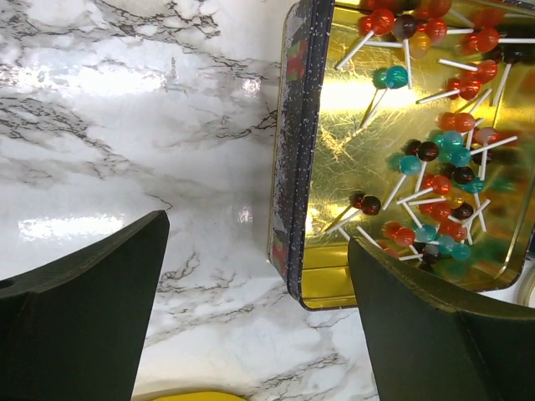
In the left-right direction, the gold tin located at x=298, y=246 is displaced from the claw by 0.021 metres to the right.
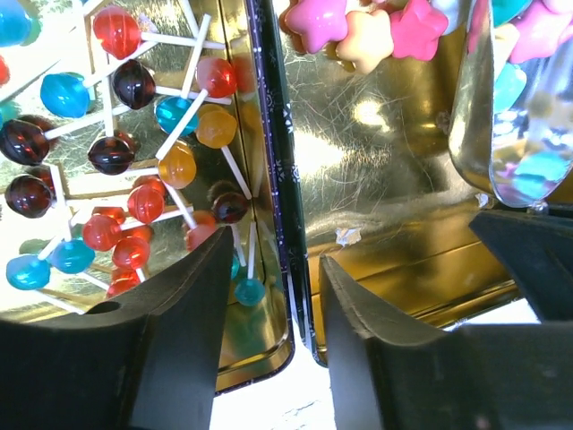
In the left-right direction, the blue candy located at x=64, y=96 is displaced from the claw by 0.068 metres to the left.
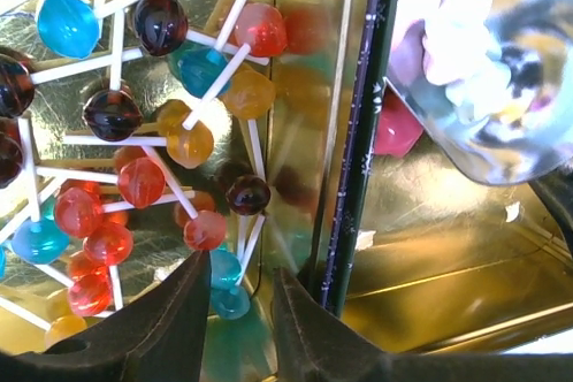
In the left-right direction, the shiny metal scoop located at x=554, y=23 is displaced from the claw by 0.089 metres to the right.
